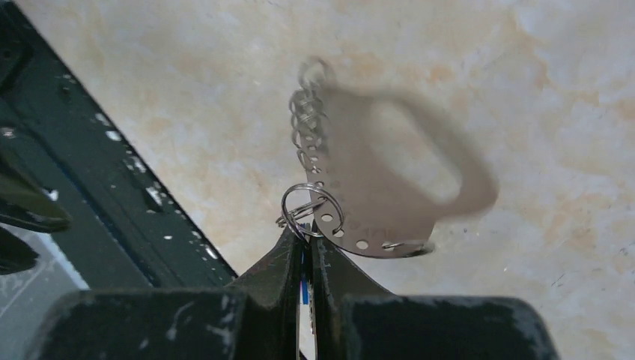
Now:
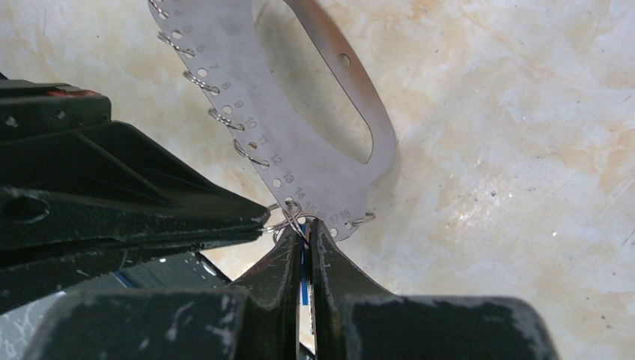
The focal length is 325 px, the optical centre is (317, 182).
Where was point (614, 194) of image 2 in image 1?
[549, 247]
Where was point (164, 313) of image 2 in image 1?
on the gripper
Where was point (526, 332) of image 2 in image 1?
on the gripper
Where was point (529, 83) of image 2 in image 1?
[505, 152]
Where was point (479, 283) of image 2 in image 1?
hidden
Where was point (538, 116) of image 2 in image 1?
[507, 178]
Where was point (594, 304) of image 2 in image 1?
hidden
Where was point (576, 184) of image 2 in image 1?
[524, 234]
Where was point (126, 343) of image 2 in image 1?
on the gripper
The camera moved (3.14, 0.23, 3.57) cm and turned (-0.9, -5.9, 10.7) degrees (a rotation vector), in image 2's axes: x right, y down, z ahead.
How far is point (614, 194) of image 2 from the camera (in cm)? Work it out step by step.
Same point in image 1: (549, 247)
Lens distortion: small
With the camera's turn undone = (549, 247) rotated by (0.9, 5.9, -10.7) degrees = (612, 196)
Disparity in x = 612 - 614 = -2 px, too small to triangulate
Estimated depth ~ 15.8 cm
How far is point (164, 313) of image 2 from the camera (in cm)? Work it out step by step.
Same point in image 1: it moves with the camera, so can't triangulate
Estimated depth ~ 3.2 cm
